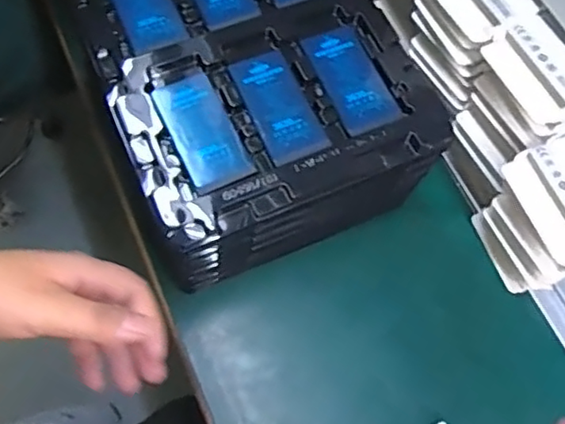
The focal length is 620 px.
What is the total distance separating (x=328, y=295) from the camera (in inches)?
21.51

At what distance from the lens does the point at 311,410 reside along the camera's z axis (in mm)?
520

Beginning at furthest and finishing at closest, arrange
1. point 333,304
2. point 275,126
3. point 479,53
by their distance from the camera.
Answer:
point 333,304
point 479,53
point 275,126

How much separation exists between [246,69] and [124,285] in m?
0.182

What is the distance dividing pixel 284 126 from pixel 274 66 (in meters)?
0.051

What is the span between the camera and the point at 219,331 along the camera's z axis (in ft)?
1.763

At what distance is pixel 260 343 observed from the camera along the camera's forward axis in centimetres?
53.7

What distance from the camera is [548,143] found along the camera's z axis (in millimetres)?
489

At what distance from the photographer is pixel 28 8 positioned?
836 millimetres

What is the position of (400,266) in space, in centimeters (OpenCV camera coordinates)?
(9.9, 4.4, 54.5)

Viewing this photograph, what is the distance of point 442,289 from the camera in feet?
1.785

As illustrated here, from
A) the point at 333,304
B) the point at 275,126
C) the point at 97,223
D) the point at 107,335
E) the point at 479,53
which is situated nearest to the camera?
the point at 107,335

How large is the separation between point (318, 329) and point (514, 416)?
17.0 centimetres

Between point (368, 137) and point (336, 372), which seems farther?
point (336, 372)

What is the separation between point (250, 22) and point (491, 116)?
21.9cm

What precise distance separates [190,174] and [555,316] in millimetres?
354

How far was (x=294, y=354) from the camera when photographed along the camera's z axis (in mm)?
535

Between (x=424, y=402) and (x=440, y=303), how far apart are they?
7.9cm

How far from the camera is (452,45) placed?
504 mm

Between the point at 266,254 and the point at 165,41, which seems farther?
the point at 266,254

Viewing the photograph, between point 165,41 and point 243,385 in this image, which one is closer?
point 165,41

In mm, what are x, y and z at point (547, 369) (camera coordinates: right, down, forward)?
(218, 127, 547)

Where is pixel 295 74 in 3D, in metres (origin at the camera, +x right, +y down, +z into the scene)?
(0.009, -0.103, 0.454)
